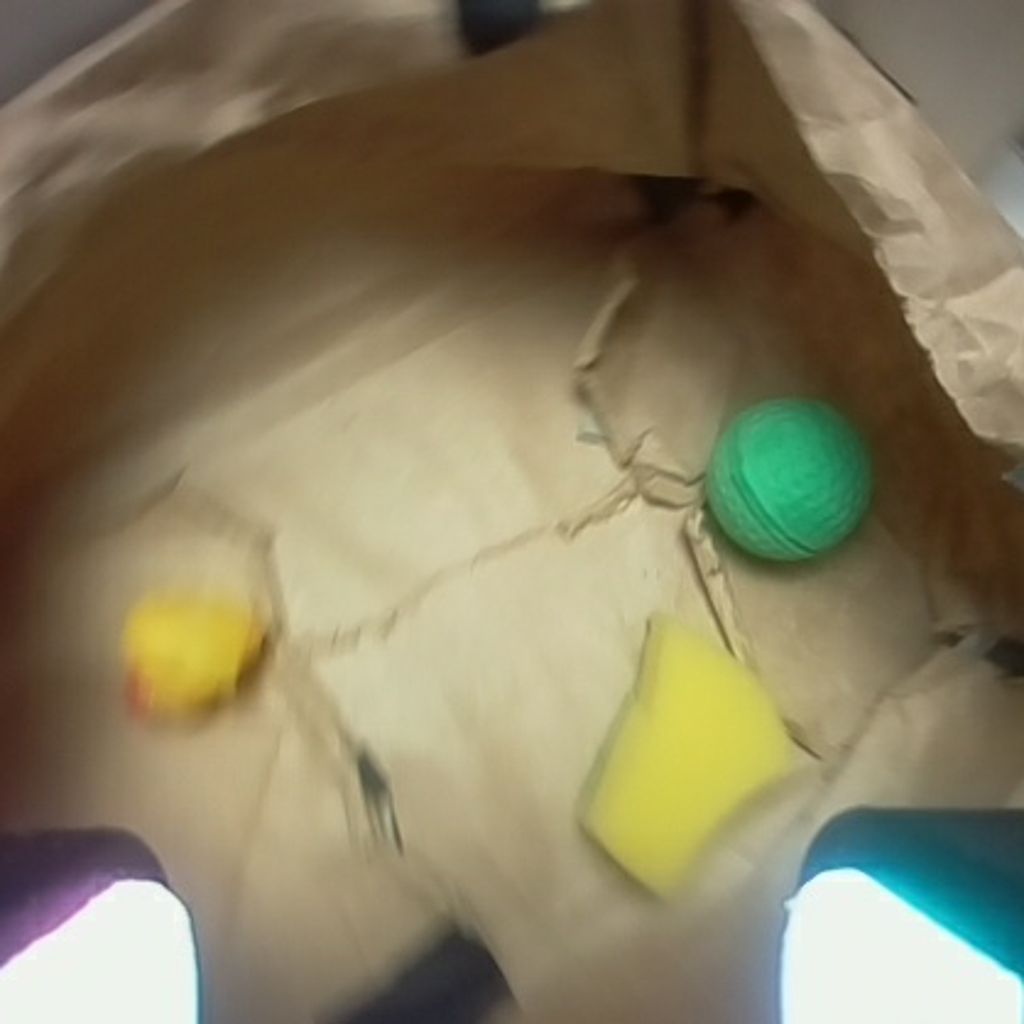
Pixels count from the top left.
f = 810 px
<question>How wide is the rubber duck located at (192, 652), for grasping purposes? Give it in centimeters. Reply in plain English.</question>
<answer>Edge to edge, the rubber duck located at (192, 652) spans 3.7 cm.</answer>
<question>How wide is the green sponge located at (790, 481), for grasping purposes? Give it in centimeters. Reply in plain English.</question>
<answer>Edge to edge, the green sponge located at (790, 481) spans 4.0 cm.</answer>
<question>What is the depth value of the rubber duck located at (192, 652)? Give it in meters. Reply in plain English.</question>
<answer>The range from the camera to the rubber duck located at (192, 652) is 0.205 m.</answer>
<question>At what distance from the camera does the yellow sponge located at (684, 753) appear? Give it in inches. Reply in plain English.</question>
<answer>The depth of the yellow sponge located at (684, 753) is 7.7 in.</answer>
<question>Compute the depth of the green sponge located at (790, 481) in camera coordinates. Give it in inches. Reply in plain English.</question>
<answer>In this image, the depth of the green sponge located at (790, 481) is roughly 7.7 in.</answer>
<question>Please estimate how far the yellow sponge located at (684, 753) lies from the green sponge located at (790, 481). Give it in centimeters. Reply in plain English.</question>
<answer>As the crow flies, the yellow sponge located at (684, 753) to the green sponge located at (790, 481) is 7.1 cm.</answer>
